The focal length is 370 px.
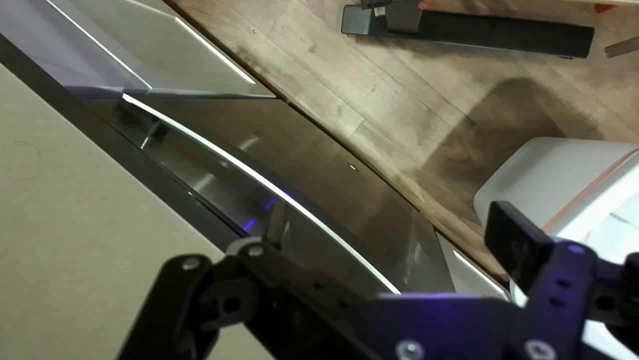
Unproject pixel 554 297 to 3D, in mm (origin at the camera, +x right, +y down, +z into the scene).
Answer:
(55, 28, 87)

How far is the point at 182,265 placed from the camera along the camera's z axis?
0.346 ft

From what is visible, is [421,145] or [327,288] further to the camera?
[421,145]

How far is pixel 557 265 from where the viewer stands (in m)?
0.104

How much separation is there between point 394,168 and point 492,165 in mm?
313

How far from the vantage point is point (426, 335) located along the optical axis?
3.08 inches

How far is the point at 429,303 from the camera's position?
96 mm

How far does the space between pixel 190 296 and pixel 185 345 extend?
0.014 meters

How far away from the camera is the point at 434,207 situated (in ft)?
4.104

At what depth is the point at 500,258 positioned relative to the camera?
151 millimetres

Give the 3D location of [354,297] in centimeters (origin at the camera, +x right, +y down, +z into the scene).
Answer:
(0.8, 2.7, 8.7)

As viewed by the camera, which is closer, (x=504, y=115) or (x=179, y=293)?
(x=179, y=293)

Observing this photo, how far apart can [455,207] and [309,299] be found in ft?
4.070

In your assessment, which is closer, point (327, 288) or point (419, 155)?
point (327, 288)

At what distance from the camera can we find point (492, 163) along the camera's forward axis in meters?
1.193

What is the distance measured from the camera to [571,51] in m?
1.017

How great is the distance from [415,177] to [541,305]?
1.193 meters
